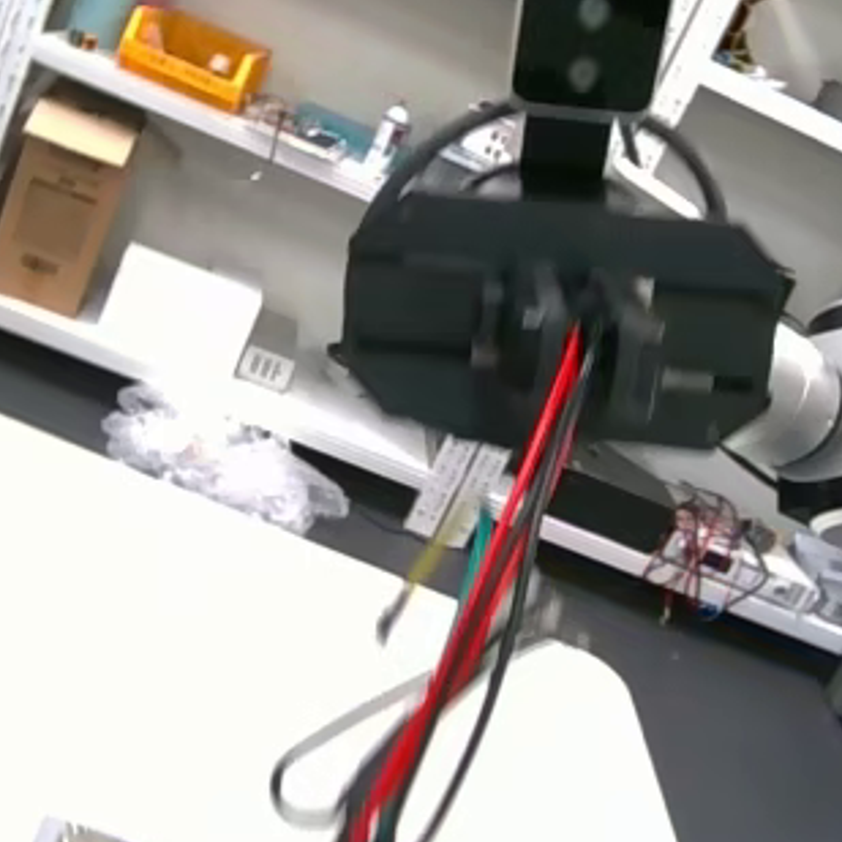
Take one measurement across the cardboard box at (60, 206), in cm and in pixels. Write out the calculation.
Actual size ≈ 51.3 cm
Endpoints: (33, 299), (92, 98)
Apparent size = √((92 − 33)² + (299 − 98)²) = 209 px
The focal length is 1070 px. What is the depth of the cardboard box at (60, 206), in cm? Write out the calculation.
Depth = focal length × actual size ÷ apparent size = 1070 × 51.3 ÷ 209 = 262.6 cm
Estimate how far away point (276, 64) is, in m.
2.774
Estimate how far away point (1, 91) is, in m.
2.452
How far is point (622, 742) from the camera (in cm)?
97.8
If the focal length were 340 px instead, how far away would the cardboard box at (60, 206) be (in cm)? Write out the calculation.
Depth = focal length × actual size ÷ apparent size = 340 × 51.3 ÷ 209 = 83.5 cm
